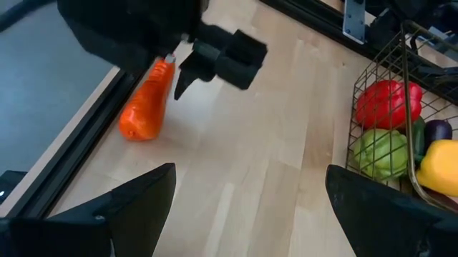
Operator: With the red pepper located at x=379, y=110 as the fixed target, is the green vegetable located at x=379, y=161 moved down or up in the image?
A) up
B) down
Robot: A) up
Operator: is the yellow pepper located at x=438, y=172 left or right of the orange carrot in this picture?
A) right
B) left
Robot: A) right
Operator: in the frame, does the red pepper located at x=379, y=110 sit left or right of the orange carrot?
A) right
B) left
Robot: A) right
Operator: Toward the red pepper located at x=379, y=110, does the yellow pepper located at x=438, y=172 need to move up or down in the image?
A) down
B) up
Robot: B) up
Operator: What horizontal direction, left or right, takes the orange carrot to the green vegetable in this picture?
A) right
B) left
Robot: A) right
Operator: Vertical direction only, in the image: which way is the green vegetable from the orange carrot, up or down?
A) up
B) down
Robot: B) down
